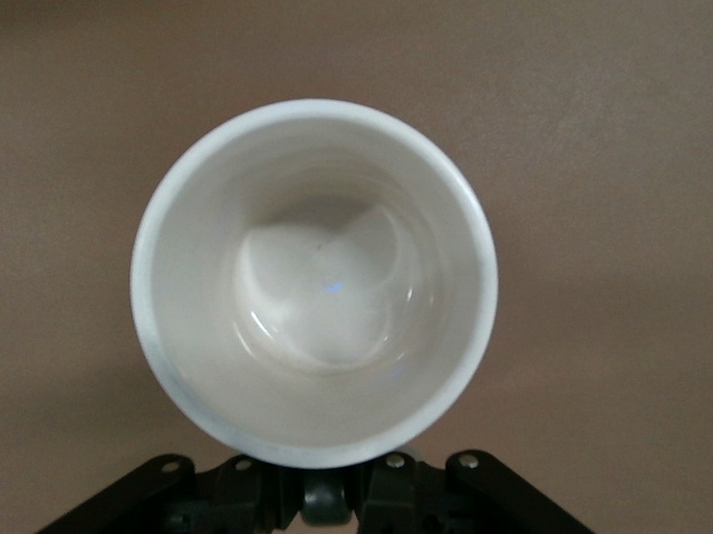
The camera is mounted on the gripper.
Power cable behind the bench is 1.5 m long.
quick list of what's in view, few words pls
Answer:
white cup, black gripper, brown surface
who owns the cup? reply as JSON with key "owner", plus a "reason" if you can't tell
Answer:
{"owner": null, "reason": "can't tell from the photo"}
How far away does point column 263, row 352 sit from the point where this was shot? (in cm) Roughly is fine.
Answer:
Roughly 16 cm
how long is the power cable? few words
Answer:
1.5 m long
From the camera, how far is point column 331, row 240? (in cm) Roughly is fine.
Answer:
Roughly 18 cm
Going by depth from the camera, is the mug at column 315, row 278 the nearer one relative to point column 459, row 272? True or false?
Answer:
False
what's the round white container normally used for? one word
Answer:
drinking
